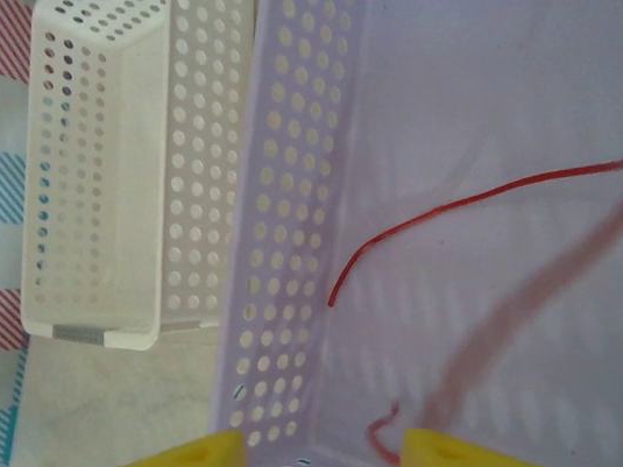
Suppose a fan blew on the perforated white basket at (x=127, y=204) from the side that faces the centre of the picture. Which way would it get pushed, right or left? left
After a left-right mirror of this image, would the part of the perforated white basket at (x=127, y=204) sit in the left or right half? right
